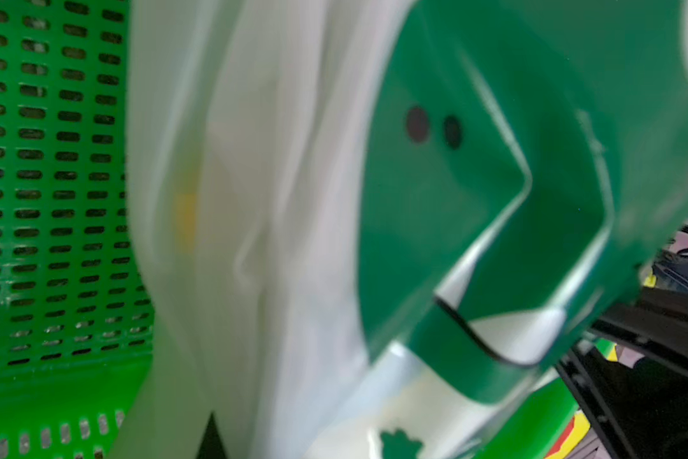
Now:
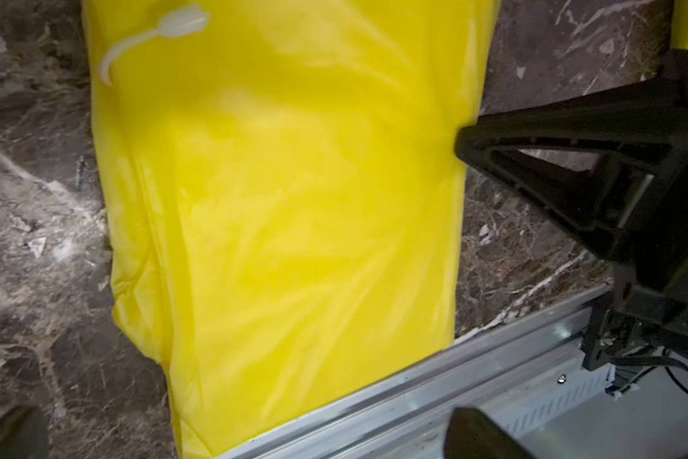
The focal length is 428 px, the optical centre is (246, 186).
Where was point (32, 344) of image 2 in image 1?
out of view
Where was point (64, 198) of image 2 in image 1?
out of view
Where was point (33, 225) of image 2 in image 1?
out of view
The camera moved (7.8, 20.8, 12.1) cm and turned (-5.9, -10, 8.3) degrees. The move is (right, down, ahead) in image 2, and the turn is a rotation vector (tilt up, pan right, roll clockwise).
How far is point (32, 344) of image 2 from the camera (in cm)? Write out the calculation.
Match in image 1: out of view, so can't triangulate
Depth by eye ≈ 17.3 cm
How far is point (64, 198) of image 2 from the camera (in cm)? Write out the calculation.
Match in image 1: out of view, so can't triangulate
Depth by eye ≈ 16.0 cm
